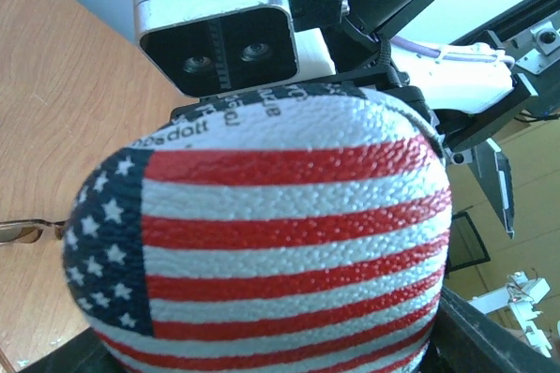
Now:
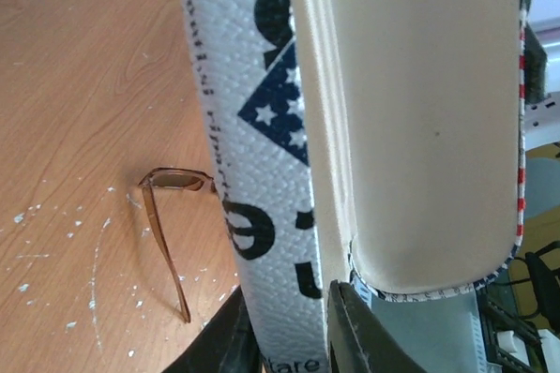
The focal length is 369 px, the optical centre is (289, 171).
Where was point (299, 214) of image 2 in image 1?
moved
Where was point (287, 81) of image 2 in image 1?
moved
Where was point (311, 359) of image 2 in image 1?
moved
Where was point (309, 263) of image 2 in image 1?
moved
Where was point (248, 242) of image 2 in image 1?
moved
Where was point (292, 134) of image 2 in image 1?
moved
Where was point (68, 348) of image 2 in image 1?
out of view
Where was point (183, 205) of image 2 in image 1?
[15, 264]
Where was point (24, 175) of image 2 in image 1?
out of view
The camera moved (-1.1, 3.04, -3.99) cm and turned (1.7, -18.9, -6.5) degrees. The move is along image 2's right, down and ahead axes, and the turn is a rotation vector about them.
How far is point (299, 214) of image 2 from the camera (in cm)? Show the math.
Same point in image 1: it moved, so can't triangulate
Estimated depth ≈ 6.1 cm
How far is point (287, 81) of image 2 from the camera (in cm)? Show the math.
Same point in image 1: it moved, so can't triangulate
Estimated depth ≈ 5.5 cm
